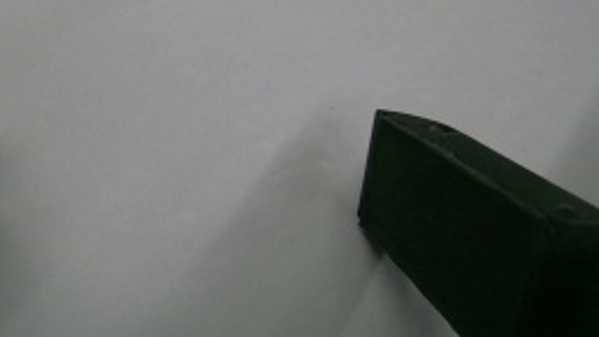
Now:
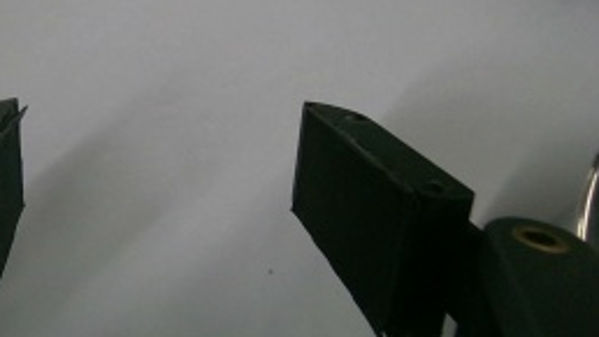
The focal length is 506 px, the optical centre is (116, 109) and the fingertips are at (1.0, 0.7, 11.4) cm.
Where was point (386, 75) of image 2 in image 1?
[561, 75]
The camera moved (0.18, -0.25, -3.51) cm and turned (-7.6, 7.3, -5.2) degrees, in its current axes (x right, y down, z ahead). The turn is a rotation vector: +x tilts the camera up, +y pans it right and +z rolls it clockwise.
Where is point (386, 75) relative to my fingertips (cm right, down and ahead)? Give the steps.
Match in image 1: (561, 75)
Lens distortion: small
With the camera's turn undone = (561, 75) rotated by (7.6, -7.3, 5.2) degrees = (466, 48)
Shift in x = 466 − 386 = 80 px
Pixels from centre = 466 − 116 = 350 px
Depth = (focal length × move right − pixels from centre × move ahead) / shift = (506 × 0.18 − 350 × (-3.51)) / 80 = (91.08 − (-1228.5)) / 80 = 1319.58 / 80 = 16.5 cm
Right of the camera = (x − centre x) × depth / focal length = (386 − 116) × 16.5 / 506 = 8.8 cm
Down from the camera = (y − centre y) × depth / focal length = (75 − 109) × 16.5 / 506 = -1.1 cm
Offset = (right, down, depth) − fingertips = (8.8, -1.1, 16.5) − (1.0, 0.7, 11.4) = (7.8, -1.8, 5.1) cm
Between the fingers? no
